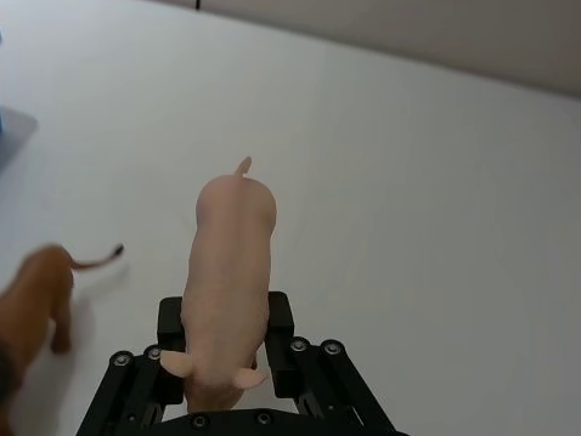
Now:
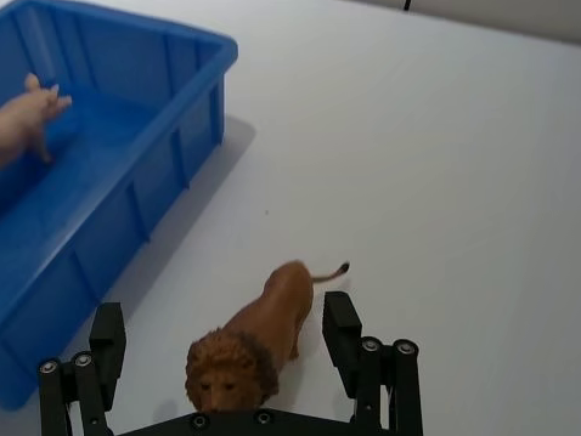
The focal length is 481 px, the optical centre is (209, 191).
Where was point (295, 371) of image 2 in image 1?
[66, 366]
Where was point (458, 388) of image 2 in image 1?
hidden
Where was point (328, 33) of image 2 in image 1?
[121, 27]
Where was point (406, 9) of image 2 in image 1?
[197, 7]
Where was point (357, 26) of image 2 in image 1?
[150, 20]
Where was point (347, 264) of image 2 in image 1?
[119, 246]
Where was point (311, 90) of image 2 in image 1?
[100, 81]
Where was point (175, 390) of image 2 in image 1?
out of view
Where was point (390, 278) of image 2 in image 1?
[170, 257]
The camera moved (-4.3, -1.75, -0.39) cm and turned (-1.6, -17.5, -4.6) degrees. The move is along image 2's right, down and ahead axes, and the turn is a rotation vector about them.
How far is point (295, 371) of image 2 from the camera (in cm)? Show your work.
Same point in image 1: (66, 366)
Lens distortion: small
With the camera's turn undone = (66, 366) rotated by (1.6, 17.5, 4.6) degrees = (205, 338)
Disparity in x = 205 − 295 = -90 px
Pixels from centre = 205 − 209 = -4 px
Depth = (focal length × move right − pixels from centre × move ahead) / disparity = (481 × (-4.3) − (-4) × (-0.39)) / (-90) = (-2068.3 − 1.56) / (-90) = -2069.86 / (-90) = 23.0 cm
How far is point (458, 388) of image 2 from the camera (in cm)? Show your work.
Same point in image 1: hidden, so can't triangulate
Depth by eye ≈ 21.8 cm
